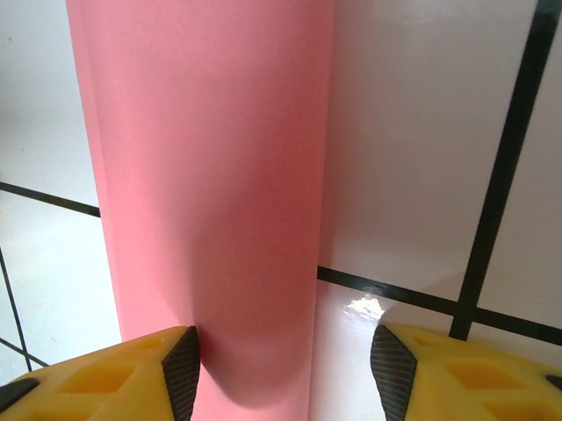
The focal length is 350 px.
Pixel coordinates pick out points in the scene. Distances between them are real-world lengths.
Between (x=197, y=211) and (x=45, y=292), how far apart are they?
0.392 feet

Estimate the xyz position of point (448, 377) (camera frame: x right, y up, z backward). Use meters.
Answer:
(0.030, -0.030, -0.062)

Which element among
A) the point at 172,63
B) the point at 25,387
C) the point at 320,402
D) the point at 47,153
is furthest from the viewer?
the point at 47,153

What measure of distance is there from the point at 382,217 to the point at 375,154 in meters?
0.015

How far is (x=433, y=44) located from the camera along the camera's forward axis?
0.066m

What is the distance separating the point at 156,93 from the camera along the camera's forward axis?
0.288 ft

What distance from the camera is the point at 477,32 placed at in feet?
0.207

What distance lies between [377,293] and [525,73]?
5.6 cm

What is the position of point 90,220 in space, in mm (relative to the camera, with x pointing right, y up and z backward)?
(-71, -2, -130)

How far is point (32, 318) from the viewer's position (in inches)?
6.91

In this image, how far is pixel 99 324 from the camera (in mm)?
149

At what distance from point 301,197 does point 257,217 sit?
0.012m

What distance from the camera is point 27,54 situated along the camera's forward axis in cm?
11.8

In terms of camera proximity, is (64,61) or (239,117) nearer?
(239,117)

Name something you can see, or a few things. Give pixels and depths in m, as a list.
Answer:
- pink sheet [203, 175]: 0.087 m

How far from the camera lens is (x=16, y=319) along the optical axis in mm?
184

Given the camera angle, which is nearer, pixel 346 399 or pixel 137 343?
pixel 137 343

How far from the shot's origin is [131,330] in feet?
0.439
